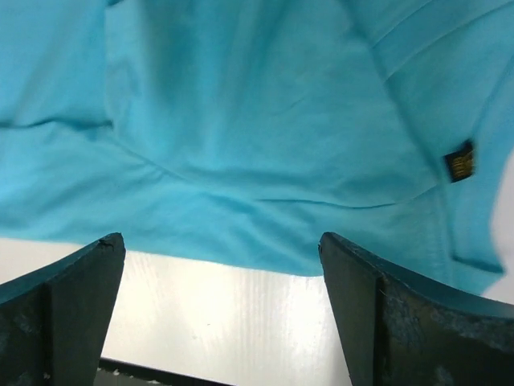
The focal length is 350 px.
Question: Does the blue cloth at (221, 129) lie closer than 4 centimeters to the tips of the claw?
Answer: No.

